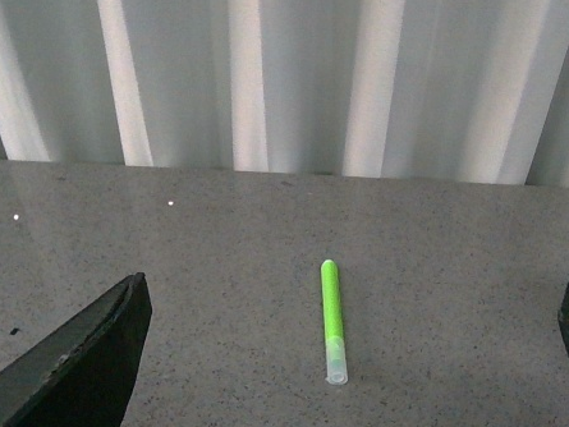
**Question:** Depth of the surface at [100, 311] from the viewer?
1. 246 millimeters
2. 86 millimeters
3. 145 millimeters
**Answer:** 2

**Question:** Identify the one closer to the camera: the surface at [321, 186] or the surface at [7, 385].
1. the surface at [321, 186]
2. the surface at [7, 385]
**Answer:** 2

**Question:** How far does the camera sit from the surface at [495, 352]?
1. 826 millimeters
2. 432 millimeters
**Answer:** 2

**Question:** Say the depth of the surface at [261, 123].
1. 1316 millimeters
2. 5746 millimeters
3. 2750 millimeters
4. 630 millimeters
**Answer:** 4

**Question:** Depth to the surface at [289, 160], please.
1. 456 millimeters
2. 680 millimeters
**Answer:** 2

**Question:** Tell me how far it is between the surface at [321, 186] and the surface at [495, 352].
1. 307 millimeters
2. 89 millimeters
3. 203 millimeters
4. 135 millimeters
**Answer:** 1

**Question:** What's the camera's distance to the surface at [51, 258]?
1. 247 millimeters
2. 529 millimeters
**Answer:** 2

